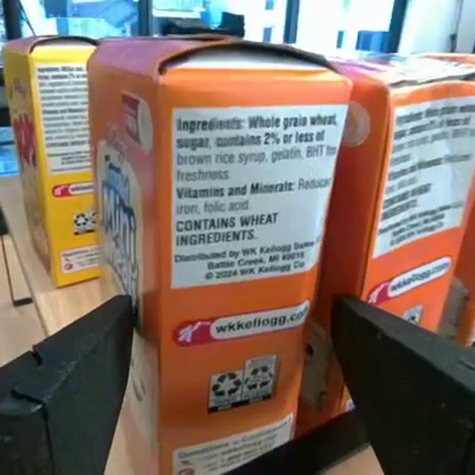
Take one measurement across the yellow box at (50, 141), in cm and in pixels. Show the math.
Physical size ≈ 12.1 cm
Edge pixels: (49, 37), (53, 280)
Size in the image = sqrt((53 - 49)^2 + (280 - 37)^2) = 243 px
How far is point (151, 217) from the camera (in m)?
0.09
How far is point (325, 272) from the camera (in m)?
0.11
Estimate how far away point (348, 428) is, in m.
0.12
